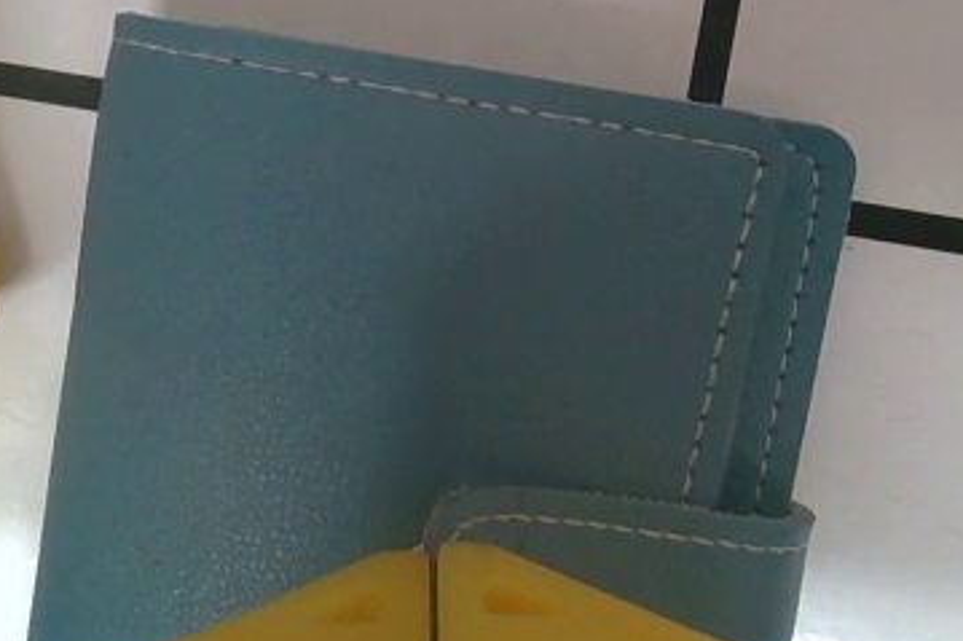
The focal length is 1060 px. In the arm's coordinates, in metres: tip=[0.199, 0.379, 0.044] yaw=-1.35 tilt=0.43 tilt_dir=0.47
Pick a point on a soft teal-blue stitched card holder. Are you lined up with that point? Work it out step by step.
Soft teal-blue stitched card holder: at (360, 312)
Spot straight below the gripper: (453, 532)
Offset right in the picture ≈ -0.009 m
Offset up in the picture ≈ 0.024 m
Picture right, in the arm's axes = (cos(yaw), sin(yaw)) = (cos(-1.35), sin(-1.35)) = (0.219, -0.976)
Picture up, in the arm's axes = (-sin(yaw), cos(yaw)) = (0.976, 0.219)
Move = offset right × picture right + offset up × picture up = -0.009 × (0.219, -0.976) + 0.024 × (0.976, 0.219) = (0.021, 0.014) m
Goal = tip + move = (0.199, 0.379) + (0.021, 0.014) = (0.220, 0.393) m
Length of the move = √(0.021² + 0.014²) = 0.025 m
Lined up (within 0.02 m)? 0.025 ≥ 0.02, so no
